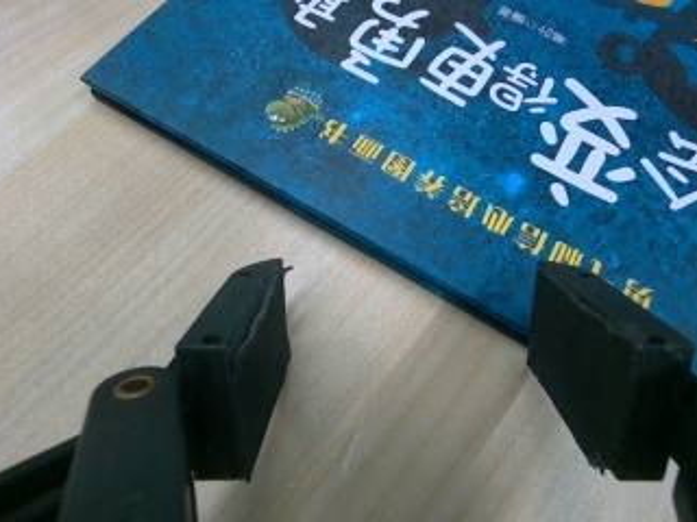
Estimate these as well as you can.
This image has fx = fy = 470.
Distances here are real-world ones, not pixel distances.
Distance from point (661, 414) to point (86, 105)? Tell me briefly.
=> That's roughly 161 millimeters.
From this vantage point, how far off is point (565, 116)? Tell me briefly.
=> The depth is 136 millimeters.
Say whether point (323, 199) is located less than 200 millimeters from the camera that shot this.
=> yes
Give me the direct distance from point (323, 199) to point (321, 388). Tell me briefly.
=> About 46 millimeters, straight-line.
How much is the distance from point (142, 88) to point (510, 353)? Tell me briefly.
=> About 117 millimeters.
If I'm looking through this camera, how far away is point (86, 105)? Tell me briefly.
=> It's roughly 143 millimeters from the lens.
